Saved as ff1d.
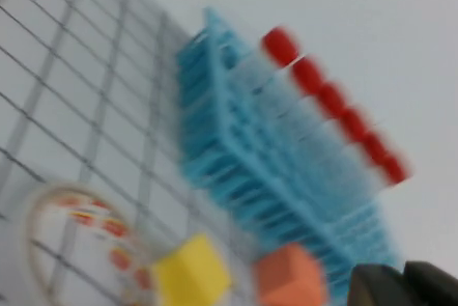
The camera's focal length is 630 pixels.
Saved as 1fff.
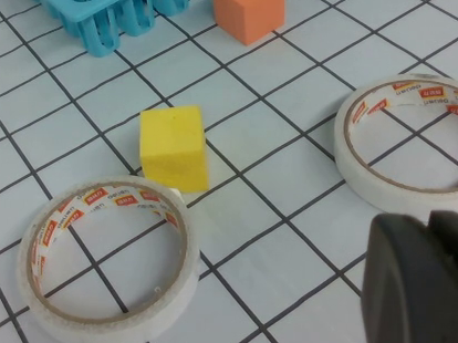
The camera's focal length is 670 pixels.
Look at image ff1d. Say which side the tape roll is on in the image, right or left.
left
